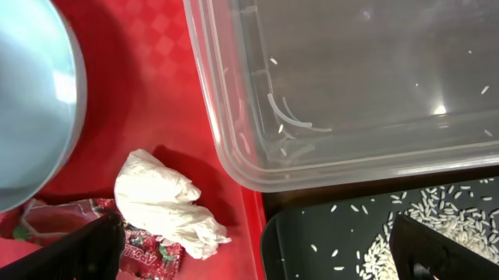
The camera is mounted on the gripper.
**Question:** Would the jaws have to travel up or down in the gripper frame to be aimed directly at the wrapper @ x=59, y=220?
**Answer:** down

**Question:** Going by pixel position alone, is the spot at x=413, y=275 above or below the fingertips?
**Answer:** below

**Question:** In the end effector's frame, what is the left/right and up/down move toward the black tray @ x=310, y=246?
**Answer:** 39 mm to the right; 96 mm down

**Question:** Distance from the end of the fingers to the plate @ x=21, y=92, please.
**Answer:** 232 mm

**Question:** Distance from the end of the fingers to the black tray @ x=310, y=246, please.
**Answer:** 129 mm

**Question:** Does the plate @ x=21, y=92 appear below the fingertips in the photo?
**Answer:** no

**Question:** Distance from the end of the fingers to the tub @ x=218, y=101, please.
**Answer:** 49 mm

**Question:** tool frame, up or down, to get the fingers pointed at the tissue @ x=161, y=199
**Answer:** down

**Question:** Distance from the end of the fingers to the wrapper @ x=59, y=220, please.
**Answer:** 194 mm

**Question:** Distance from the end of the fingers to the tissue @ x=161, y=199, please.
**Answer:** 107 mm

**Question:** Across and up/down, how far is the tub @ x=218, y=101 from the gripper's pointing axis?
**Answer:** 15 mm to the left; 34 mm up

